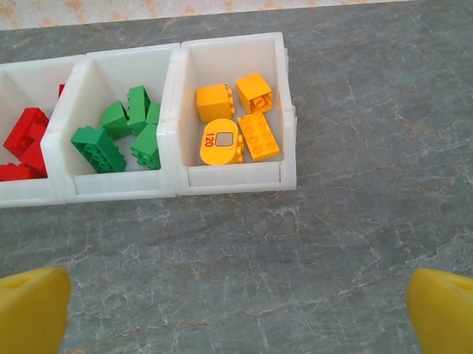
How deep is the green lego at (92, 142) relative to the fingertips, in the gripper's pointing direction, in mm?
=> About 245 mm.
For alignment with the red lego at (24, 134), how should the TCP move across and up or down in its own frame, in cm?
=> The alignment correction needed for the red lego at (24, 134) in the gripper's frame is 26.7 cm to the left and 7.9 cm down.
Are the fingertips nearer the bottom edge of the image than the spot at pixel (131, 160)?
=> Yes.
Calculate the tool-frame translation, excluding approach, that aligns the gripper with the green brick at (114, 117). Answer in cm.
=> You'd move 15.1 cm to the left and 5.8 cm down.
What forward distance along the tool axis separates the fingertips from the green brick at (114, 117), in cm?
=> I'd say 31.6 cm.
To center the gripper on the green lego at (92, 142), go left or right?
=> I'm going with left.
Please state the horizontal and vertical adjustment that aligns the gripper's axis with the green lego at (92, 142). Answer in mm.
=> The sideways and vertical offset from the gripper's axis to the green lego at (92, 142) is 150 mm to the left and 61 mm down.
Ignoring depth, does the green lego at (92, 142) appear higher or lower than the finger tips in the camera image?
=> In the camera image, the green lego at (92, 142) appears higher than the finger tips.
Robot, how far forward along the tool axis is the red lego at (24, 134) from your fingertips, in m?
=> 0.314 m more.
